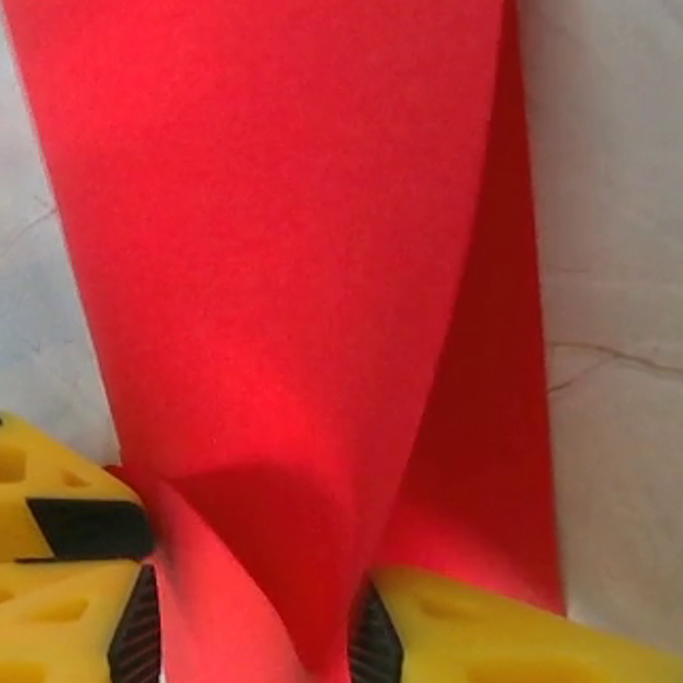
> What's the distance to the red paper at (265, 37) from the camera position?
101 millimetres.
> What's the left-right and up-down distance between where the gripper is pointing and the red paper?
1 millimetre to the right; 56 millimetres up.
